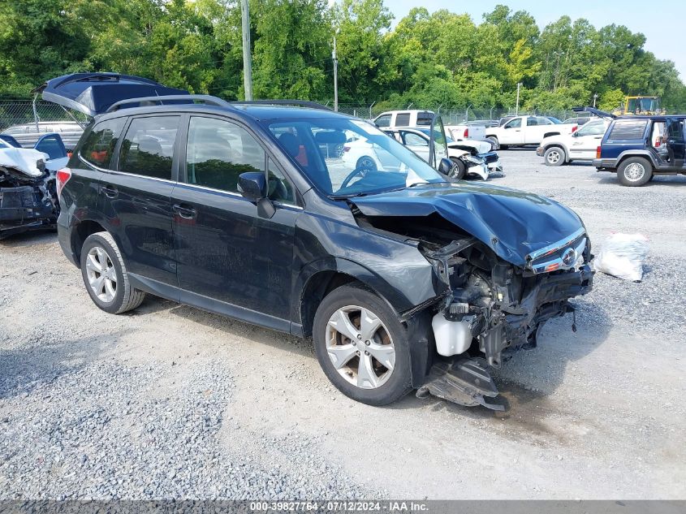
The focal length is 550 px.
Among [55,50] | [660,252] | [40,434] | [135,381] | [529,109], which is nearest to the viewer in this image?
[40,434]

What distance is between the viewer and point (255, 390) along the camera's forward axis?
3977 millimetres

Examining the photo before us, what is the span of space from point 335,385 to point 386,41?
58.9 meters

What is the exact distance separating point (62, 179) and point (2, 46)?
1238 inches

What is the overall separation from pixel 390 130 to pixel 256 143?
980 cm

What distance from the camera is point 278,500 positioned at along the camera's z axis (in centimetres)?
284

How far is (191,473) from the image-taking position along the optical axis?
3043mm

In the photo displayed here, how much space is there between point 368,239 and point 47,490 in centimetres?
227

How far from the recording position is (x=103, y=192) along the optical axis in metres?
5.16

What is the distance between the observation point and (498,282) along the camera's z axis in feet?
11.5

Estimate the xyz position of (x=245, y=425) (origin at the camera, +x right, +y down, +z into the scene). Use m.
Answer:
(-0.62, 1.07, 3.54)

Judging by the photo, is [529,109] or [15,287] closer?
[15,287]

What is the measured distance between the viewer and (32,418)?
3.64 m

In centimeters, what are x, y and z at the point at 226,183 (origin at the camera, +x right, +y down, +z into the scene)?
(-90, -57, 426)

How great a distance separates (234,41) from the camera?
165ft

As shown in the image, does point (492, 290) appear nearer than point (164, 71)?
Yes

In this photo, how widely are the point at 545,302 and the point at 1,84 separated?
35.0 meters

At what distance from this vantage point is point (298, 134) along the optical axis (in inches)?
167

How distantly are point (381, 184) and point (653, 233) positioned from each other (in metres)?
6.56

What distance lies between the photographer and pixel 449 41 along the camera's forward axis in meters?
71.8

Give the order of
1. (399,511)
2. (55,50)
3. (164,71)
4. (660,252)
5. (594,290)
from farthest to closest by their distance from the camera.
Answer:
(164,71) → (55,50) → (660,252) → (594,290) → (399,511)

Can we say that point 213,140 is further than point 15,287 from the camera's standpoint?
No

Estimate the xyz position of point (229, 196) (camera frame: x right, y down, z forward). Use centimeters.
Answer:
(-86, -46, 420)
